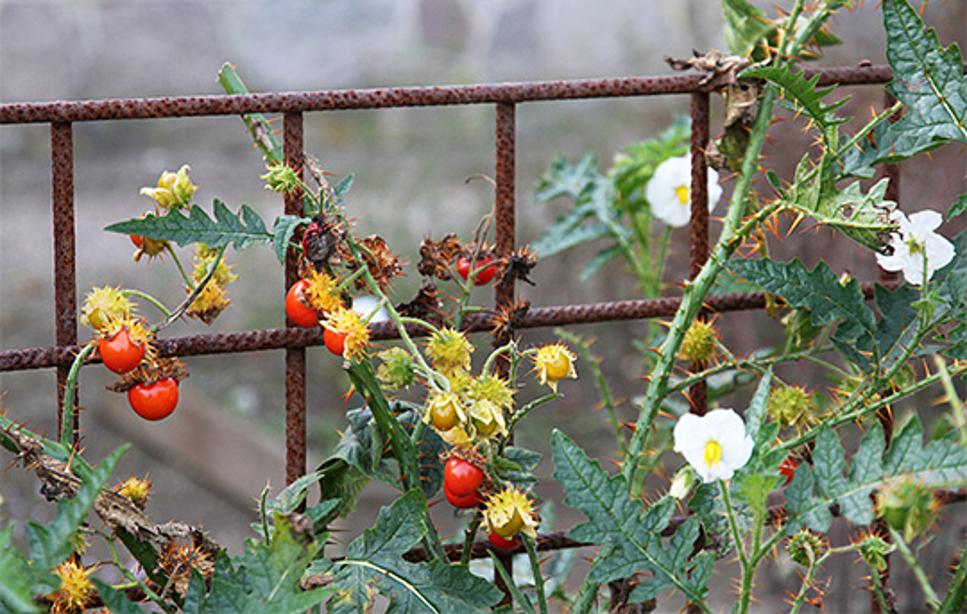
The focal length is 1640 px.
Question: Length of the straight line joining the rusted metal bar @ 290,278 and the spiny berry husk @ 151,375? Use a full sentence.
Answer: The direct distance between the rusted metal bar @ 290,278 and the spiny berry husk @ 151,375 works out to 7.8 centimetres.

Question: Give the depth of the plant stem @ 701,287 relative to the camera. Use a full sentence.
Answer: Judging by eye, the plant stem @ 701,287 is 70.5 centimetres from the camera.

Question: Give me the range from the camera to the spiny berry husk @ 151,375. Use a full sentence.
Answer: The camera is separated from the spiny berry husk @ 151,375 by 66.1 centimetres.

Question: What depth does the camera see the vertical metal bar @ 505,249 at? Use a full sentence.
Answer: The distance between the lens and the vertical metal bar @ 505,249 is 72.3 centimetres.

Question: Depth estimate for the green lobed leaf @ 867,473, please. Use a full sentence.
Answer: Relative to the camera, the green lobed leaf @ 867,473 sits at a depth of 62.9 centimetres.

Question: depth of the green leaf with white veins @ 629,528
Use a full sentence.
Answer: Seen from the camera, the green leaf with white veins @ 629,528 lies at a depth of 64.1 centimetres.

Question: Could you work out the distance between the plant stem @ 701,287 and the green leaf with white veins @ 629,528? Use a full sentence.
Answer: The plant stem @ 701,287 and the green leaf with white veins @ 629,528 are 12.1 centimetres apart.

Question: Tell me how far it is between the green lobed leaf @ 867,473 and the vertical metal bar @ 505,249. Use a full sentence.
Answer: Going straight from the green lobed leaf @ 867,473 to the vertical metal bar @ 505,249 covers 18.9 centimetres.

